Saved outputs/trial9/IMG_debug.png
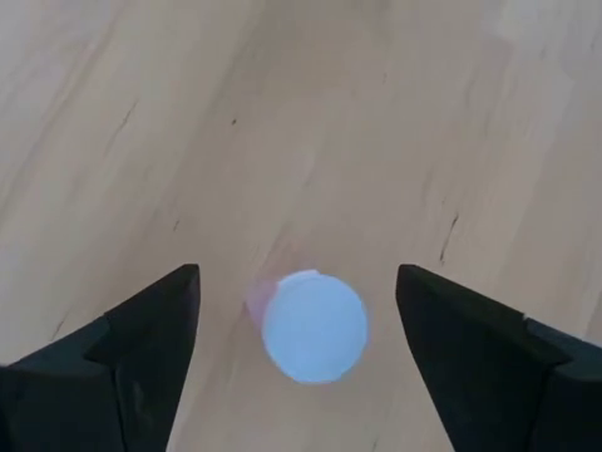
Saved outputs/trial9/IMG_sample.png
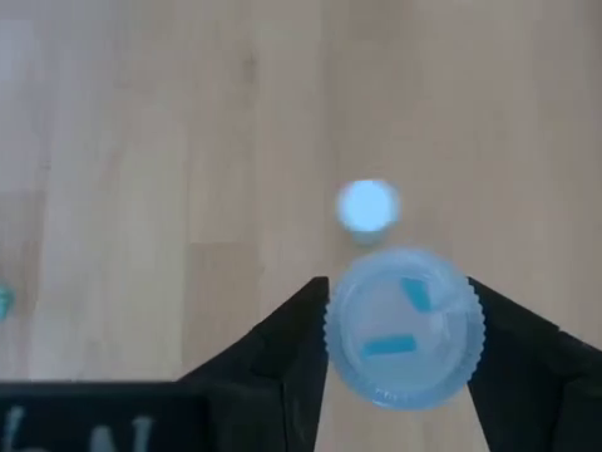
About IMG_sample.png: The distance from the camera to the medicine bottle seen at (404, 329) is 3.1 inches.
